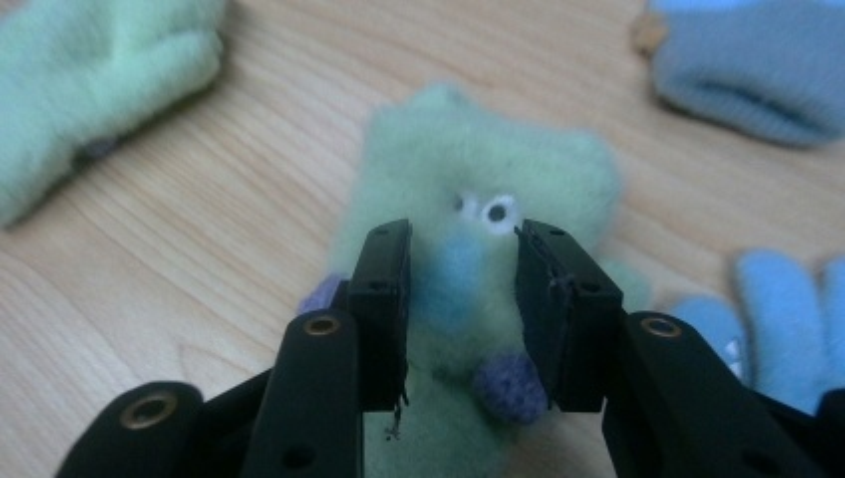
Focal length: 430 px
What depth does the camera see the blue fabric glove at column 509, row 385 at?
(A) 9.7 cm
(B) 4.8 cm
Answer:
(A) 9.7 cm
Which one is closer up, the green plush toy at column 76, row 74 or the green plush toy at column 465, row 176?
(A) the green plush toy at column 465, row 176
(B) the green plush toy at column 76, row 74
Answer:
(A) the green plush toy at column 465, row 176
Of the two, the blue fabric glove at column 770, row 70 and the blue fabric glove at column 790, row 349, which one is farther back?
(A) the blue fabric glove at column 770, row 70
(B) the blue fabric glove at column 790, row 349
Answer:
(A) the blue fabric glove at column 770, row 70
